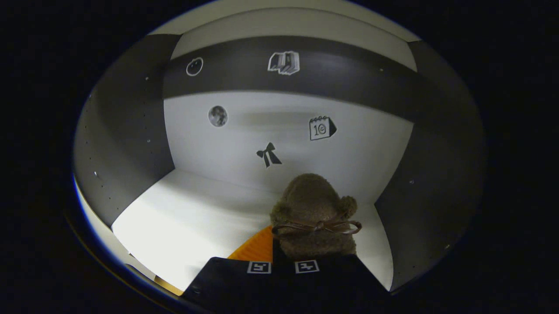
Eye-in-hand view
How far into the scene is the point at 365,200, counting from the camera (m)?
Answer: Approximately 0.257 m.
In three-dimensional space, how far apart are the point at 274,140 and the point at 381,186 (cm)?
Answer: About 24.5 cm, straight-line.
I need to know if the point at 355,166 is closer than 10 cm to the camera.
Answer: No
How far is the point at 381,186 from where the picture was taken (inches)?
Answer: Maybe 9.2 in.
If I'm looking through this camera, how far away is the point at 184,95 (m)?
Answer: 0.199 m, roughly.
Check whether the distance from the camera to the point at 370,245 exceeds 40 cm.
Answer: No
